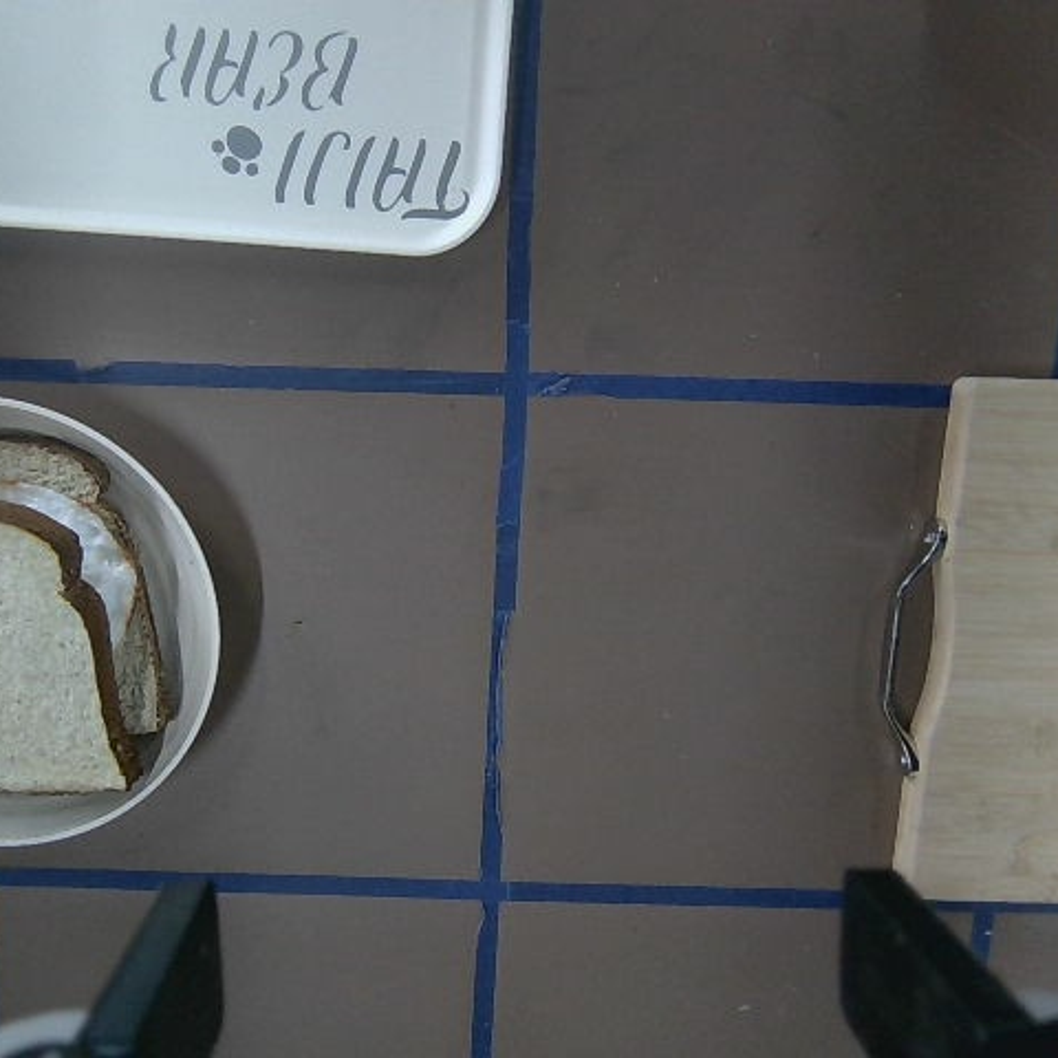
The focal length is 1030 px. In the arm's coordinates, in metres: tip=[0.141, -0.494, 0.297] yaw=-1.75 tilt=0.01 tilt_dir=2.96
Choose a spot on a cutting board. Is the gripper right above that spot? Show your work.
Cutting board: at (1023, 805)
Where the gripper would land: (476, 577)
Gap right in the image ≈ 0.245 m
Gap up in the image ≈ -0.109 m
Image right, in the arm's axes = (cos(yaw), sin(yaw)) = (cos(-1.75), sin(-1.75)) = (-0.178, -0.984)
Image up, in the arm's axes = (-sin(yaw), cos(yaw)) = (0.984, -0.178)
Move = gap right * image right + gap up * image up = 0.245 * (-0.178, -0.984) + (-0.109) * (0.984, -0.178) = (-0.151, -0.222) m
Goal = tip + move = (0.141, -0.494) + (-0.151, -0.222) = (-0.010, -0.716) m
Length of the move = sqrt((-0.151)^2 + (-0.222)^2) = 0.268 m
Lined up (within 0.02 m)? 0.268 >= 0.02, so no
